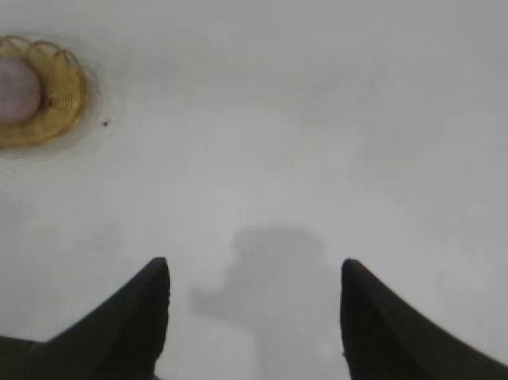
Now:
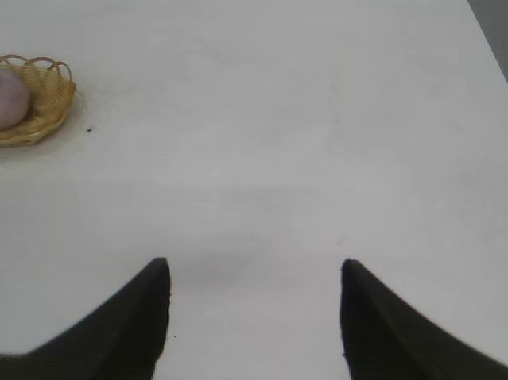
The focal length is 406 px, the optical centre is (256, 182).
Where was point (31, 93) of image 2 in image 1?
[40, 78]
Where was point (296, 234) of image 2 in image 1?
[297, 264]
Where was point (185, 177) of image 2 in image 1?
[198, 191]
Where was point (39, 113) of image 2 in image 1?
[52, 103]
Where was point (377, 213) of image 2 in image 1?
[377, 249]
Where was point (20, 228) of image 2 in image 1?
[50, 235]
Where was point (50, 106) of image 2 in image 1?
[63, 95]
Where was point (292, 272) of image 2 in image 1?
[289, 302]
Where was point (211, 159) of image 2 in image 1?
[224, 171]
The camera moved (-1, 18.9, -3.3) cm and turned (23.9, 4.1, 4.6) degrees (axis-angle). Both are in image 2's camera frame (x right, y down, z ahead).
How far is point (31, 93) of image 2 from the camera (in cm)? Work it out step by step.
Same point in image 1: (40, 78)
Lens distortion: small
Corrected for the turn = (40, 78) rotated by (-23.9, -4.1, -4.6) degrees = (2, 269)
Shift in y = 269 − 93 = 176 px
Pixels from centre = 269 − 182 = 87 px
Depth = (focal length × move down − pixels from centre × move ahead) ÷ shift = (406 × 18.9 − 87 × (-3.3)) ÷ 176 = (7673.4 − (-287.1)) ÷ 176 = 7960.5 ÷ 176 = 45.2 cm
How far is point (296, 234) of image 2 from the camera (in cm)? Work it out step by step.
Same point in image 1: (297, 264)
Lens distortion: small
Corrected for the turn = (297, 264) rotated by (-23.9, -4.1, -4.6) degrees = (288, 465)
Shift in y = 465 − 234 = 231 px
Pixels from centre = 465 − 182 = 283 px
Depth = (focal length × move down − pixels from centre × move ahead) ÷ shift = (406 × 18.9 − 283 × (-3.3)) ÷ 231 = (7673.4 − (-933.9)) ÷ 231 = 8607.3 ÷ 231 = 37.3 cm
